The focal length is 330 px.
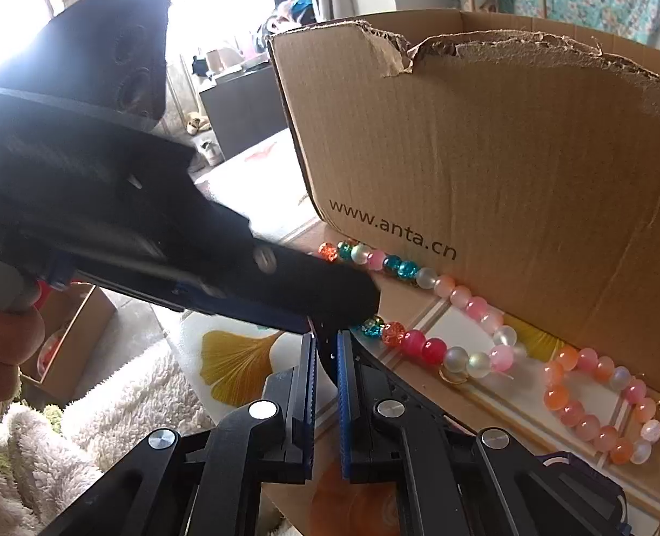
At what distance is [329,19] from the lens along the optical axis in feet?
4.456

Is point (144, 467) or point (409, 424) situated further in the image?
point (409, 424)

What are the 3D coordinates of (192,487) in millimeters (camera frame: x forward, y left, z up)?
(55, 30, -47)

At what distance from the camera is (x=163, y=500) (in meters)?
0.045

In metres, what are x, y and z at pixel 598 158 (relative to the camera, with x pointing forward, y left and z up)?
(0.057, -0.064, 0.026)

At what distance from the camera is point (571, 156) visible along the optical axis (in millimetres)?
63

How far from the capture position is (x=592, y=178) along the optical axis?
0.061 m

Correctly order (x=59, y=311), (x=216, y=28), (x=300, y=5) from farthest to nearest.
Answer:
(x=216, y=28) → (x=300, y=5) → (x=59, y=311)

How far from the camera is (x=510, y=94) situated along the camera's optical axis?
0.214 ft

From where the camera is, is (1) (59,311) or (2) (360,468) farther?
(1) (59,311)

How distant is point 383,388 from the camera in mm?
88

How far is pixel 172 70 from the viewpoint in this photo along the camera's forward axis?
1887 millimetres

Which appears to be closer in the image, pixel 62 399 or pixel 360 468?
pixel 360 468

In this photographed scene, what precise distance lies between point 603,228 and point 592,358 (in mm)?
64

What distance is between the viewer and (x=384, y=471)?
62mm

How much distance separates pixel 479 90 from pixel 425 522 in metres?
0.096

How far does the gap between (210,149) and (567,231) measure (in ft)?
5.494

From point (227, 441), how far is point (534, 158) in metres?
0.100

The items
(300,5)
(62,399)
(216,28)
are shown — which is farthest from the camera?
(216,28)

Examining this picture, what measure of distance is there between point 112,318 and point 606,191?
1.320 metres

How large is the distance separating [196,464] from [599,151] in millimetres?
114

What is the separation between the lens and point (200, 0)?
1695mm

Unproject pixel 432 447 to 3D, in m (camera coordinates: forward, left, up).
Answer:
(0.060, -0.022, -0.038)
